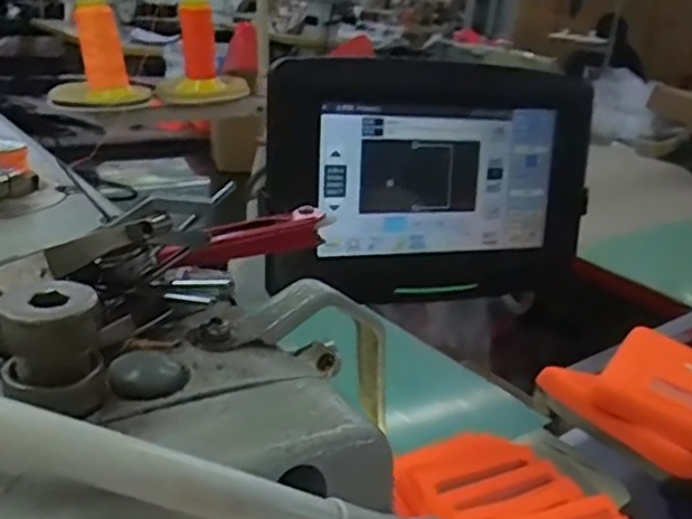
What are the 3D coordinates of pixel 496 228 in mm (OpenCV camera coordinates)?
(91, -19, 421)

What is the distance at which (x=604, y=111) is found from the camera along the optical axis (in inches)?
78.73

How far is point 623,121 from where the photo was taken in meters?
1.944

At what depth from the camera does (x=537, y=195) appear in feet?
1.390

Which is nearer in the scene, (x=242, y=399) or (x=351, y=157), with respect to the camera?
(x=242, y=399)

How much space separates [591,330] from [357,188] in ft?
2.844

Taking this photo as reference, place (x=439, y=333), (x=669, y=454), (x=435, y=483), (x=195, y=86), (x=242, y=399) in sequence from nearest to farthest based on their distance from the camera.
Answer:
(x=242, y=399) → (x=435, y=483) → (x=669, y=454) → (x=195, y=86) → (x=439, y=333)

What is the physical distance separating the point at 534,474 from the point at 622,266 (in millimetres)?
1755

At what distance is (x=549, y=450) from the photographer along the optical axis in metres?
0.733

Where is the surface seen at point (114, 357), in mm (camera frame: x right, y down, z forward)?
(-46, 20, 141)

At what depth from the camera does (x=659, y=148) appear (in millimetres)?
2044

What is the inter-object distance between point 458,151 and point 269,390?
0.967 ft

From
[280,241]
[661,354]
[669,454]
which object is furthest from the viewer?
[661,354]

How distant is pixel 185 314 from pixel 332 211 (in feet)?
0.766

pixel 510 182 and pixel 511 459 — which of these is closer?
pixel 510 182

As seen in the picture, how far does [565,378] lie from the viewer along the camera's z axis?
698mm

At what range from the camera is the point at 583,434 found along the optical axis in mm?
756

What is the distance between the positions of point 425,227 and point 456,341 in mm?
812

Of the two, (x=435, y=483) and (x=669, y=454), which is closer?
(x=435, y=483)

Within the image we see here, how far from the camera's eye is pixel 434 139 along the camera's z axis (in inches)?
15.91

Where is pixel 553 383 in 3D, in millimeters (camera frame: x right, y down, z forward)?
(210, 125, 707)

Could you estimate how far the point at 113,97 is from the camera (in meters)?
0.835

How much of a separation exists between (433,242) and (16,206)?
24.4 cm
